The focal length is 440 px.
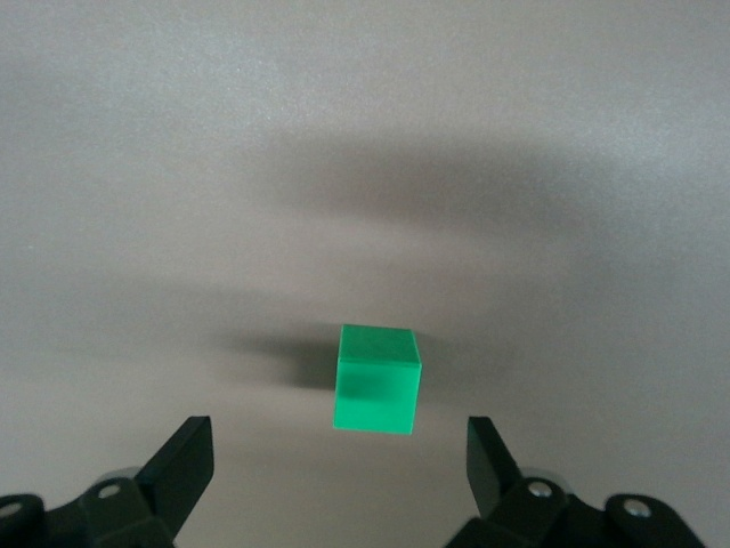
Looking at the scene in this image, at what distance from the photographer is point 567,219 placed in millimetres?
197

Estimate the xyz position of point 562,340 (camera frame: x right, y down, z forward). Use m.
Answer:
(0.095, 0.030, 0.215)

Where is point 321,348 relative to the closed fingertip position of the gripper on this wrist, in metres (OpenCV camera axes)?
(-0.013, -0.028, 0.053)

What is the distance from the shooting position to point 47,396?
227 millimetres

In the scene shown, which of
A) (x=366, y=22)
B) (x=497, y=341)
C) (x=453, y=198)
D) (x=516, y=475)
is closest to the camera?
(x=516, y=475)

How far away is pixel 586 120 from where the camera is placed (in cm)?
18.4

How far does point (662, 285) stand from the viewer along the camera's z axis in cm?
20.7

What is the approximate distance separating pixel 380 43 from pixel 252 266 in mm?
110

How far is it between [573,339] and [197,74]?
0.681 feet

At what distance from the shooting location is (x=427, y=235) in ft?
0.656

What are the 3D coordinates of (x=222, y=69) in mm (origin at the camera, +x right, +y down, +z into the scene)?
(-59, -86, 179)

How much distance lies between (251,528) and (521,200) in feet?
0.759

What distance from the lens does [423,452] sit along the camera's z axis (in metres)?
0.236

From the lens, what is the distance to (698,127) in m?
0.184

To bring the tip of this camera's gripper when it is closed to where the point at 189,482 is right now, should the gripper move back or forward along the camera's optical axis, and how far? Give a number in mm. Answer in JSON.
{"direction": "back", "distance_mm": 32}

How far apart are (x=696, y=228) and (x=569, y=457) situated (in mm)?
131

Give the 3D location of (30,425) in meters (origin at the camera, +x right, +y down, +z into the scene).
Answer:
(-0.180, 0.078, 0.233)

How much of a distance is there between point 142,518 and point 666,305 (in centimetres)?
22.7

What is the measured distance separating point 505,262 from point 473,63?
0.086 m

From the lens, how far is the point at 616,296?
20.8 cm

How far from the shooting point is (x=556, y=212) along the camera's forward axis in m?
0.196

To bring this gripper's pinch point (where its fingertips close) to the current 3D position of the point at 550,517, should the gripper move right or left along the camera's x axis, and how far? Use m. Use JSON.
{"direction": "right", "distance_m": 0.050}

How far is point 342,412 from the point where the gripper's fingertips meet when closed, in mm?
20

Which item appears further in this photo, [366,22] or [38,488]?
[38,488]

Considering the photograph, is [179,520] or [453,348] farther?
[453,348]

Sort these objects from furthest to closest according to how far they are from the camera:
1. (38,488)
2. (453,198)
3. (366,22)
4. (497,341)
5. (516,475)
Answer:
1. (38,488)
2. (497,341)
3. (453,198)
4. (366,22)
5. (516,475)

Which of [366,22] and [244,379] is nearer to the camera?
[366,22]
